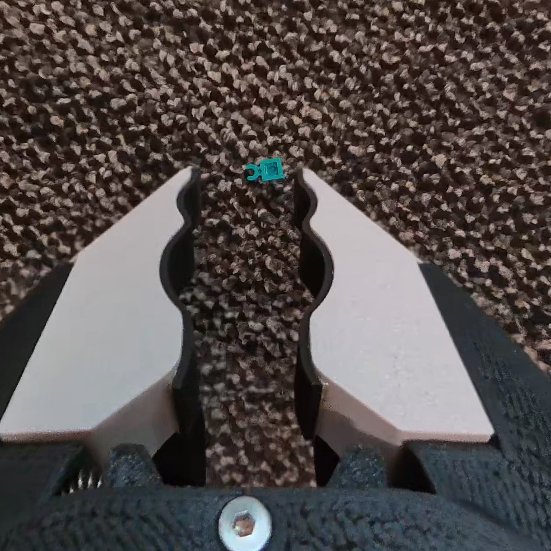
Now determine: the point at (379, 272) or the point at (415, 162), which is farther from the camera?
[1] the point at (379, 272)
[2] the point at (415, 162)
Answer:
2
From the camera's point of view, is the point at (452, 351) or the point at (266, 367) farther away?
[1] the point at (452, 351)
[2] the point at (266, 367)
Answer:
2
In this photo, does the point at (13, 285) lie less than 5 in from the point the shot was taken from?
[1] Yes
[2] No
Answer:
2
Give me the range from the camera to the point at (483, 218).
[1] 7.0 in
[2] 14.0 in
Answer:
1
